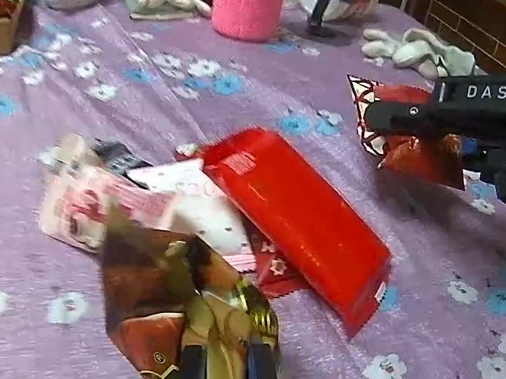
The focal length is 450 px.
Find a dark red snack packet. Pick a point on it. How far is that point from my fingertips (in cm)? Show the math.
Where the fingertips would meet: pixel (224, 358), depth ≈ 13.1 cm
Dark red snack packet: pixel (316, 232), depth ≈ 20.3 cm
Ahead = object depth - fingertip depth = 20.3 - 13.1 = 7.2 cm
Right of the fingertips ≈ 4.2 cm
Down from the fingertips ≈ -3.9 cm
Straight-line distance = sqrt(ahead^2 + right^2 + down^2) = sqrt(7.2^2 + 4.2^2 + (-3.9)^2) = 9.2 cm
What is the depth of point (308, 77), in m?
0.40
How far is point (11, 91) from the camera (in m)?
0.32
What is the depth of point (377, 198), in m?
0.28
